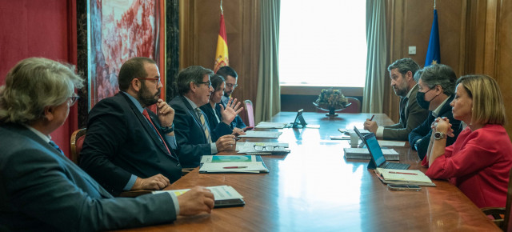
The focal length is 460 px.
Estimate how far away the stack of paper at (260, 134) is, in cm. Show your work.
Edges: (240, 135), (279, 137)
Actual span ≈ 30.9 cm
Span in the image = √((279 − 240)² + (137 − 135)²) = 39 px
Distance from the camera = focal length × actual span ÷ span in the image = 460 × 30.9 ÷ 39 = 364.5 cm
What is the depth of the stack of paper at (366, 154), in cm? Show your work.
Edges: (343, 153), (399, 154)
Actual span ≈ 32.1 cm
Span in the image = √((399 − 343)² + (154 − 153)²) = 56 px
Distance from the camera = focal length × actual span ÷ span in the image = 460 × 32.1 ÷ 56 = 263.7 cm
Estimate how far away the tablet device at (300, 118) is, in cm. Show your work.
Edges: (300, 109), (300, 128)
Actual span ≈ 18.0 cm
Span in the image = 128 − 109 = 19 px
Distance from the camera = focal length × actual span ÷ span in the image = 460 × 18.0 ÷ 19 = 435.8 cm
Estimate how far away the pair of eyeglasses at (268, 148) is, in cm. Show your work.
Edges: (254, 148), (285, 148)
Actual span ≈ 18.9 cm
Span in the image = 285 − 254 = 31 px
Distance from the camera = focal length × actual span ÷ span in the image = 460 × 18.9 ÷ 31 = 280.5 cm
